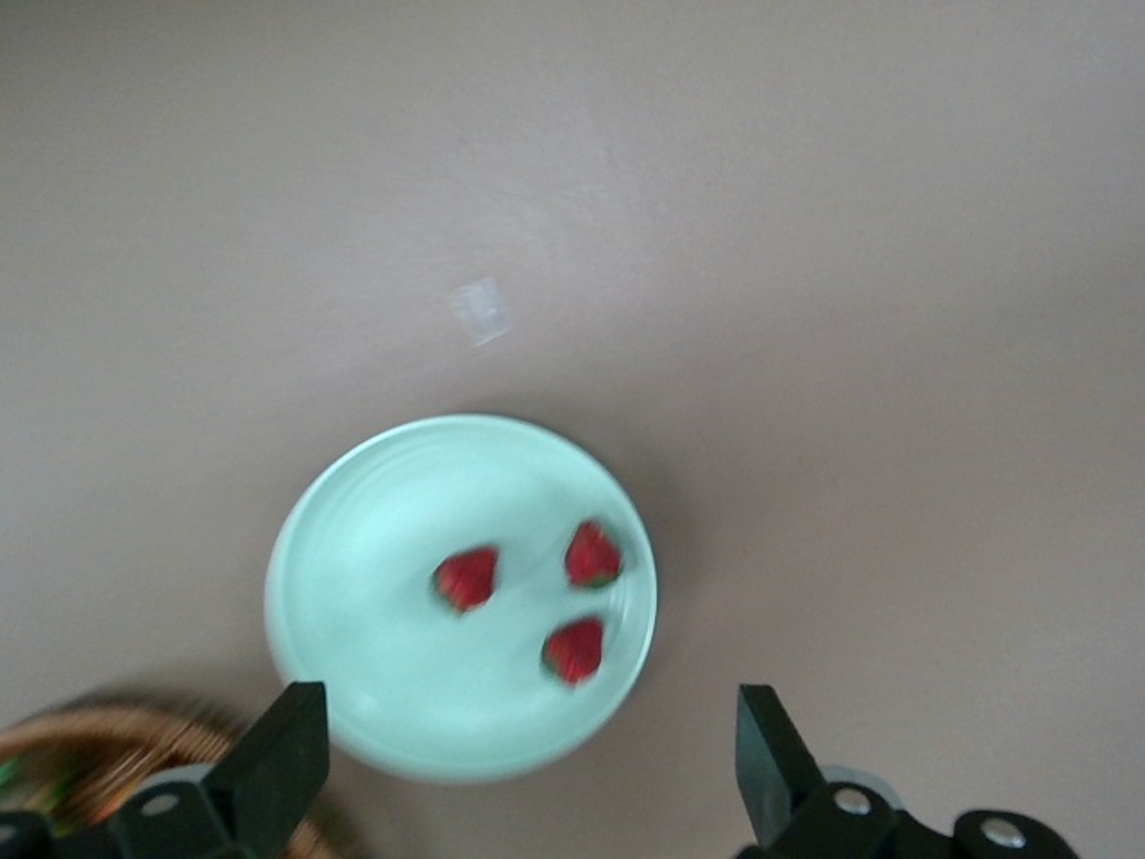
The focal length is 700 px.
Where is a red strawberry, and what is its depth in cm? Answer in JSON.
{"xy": [569, 654], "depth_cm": 36.6}
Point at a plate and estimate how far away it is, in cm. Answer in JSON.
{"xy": [439, 693], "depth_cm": 38.3}
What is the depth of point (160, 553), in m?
0.365
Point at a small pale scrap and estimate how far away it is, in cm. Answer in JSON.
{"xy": [478, 303], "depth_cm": 35.7}
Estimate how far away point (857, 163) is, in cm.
35.9
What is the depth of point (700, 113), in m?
0.349
